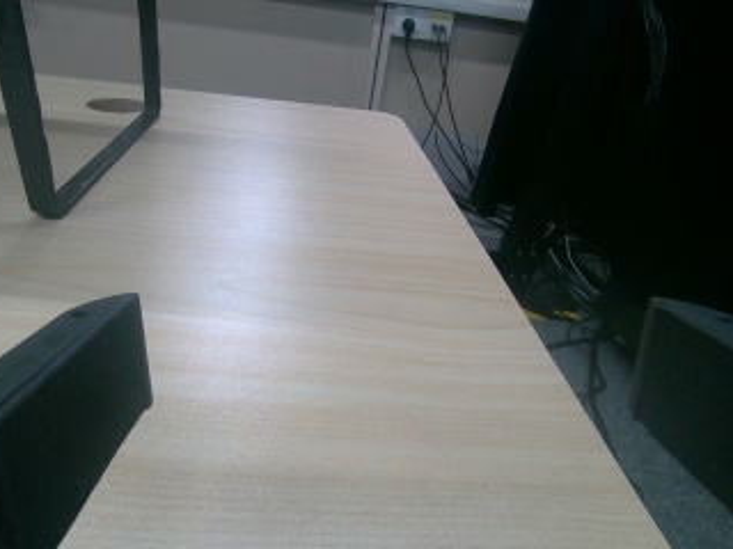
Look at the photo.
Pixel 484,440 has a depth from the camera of 205 mm.
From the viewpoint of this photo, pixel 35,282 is 244 mm away.
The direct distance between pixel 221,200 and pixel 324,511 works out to 253 mm.
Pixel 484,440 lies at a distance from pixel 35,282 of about 229 mm.
